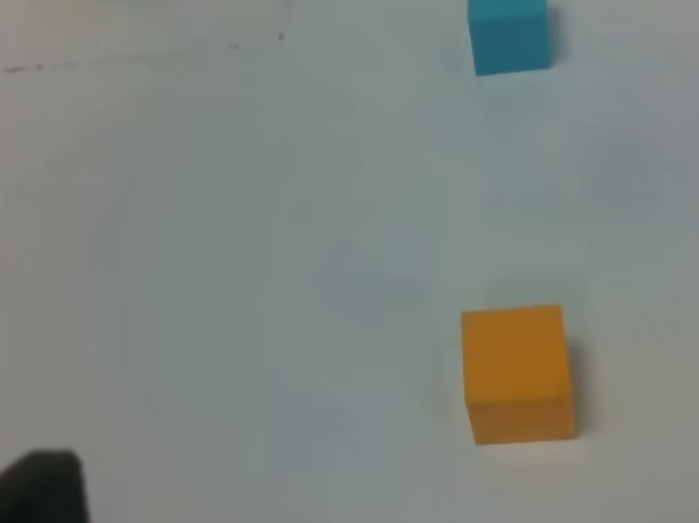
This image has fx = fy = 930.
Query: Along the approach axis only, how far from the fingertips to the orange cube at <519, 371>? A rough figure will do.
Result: 21 centimeters
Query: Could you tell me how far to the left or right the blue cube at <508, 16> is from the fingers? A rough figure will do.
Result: right 6 centimeters
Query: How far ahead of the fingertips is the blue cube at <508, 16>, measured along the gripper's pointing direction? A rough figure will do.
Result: 38 centimeters
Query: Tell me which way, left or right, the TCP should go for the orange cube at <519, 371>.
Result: right
